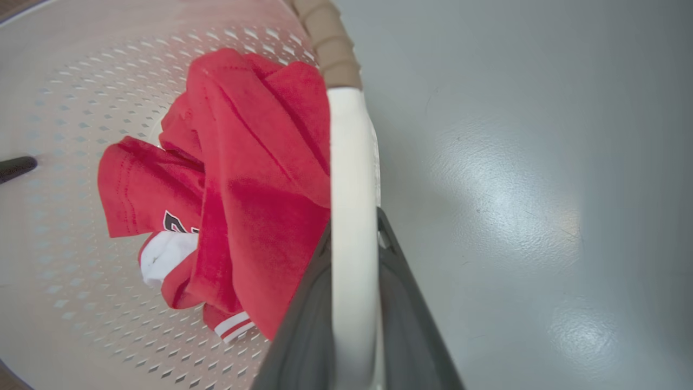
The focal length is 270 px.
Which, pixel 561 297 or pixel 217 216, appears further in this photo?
pixel 561 297

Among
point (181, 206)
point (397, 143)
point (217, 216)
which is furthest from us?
point (397, 143)

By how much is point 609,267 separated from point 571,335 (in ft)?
0.180

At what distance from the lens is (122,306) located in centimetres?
21.3

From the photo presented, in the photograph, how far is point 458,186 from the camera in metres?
0.195

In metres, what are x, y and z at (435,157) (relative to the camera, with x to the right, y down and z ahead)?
(0.067, -0.027, 0.197)

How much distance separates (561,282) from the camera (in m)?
0.181

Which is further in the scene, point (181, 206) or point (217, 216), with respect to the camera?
point (181, 206)

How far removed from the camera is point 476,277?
200 mm

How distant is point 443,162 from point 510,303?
0.378ft

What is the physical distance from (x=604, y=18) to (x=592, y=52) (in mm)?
22

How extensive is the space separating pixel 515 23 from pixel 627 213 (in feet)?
0.478

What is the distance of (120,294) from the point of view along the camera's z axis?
0.218 meters

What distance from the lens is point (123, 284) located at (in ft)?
0.729

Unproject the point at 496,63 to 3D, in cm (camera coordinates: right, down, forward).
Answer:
(10.4, -9.1, 18.0)

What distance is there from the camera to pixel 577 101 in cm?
16.7

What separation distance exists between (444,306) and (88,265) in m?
0.297

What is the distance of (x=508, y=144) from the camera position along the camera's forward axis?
0.183 m

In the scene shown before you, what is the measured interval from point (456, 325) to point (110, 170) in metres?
0.281

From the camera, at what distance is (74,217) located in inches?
8.23

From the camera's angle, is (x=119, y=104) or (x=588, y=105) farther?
(x=119, y=104)

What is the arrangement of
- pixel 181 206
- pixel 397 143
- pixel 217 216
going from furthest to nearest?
pixel 397 143, pixel 181 206, pixel 217 216

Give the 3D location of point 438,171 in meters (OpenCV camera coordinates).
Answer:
(0.069, -0.017, 0.197)
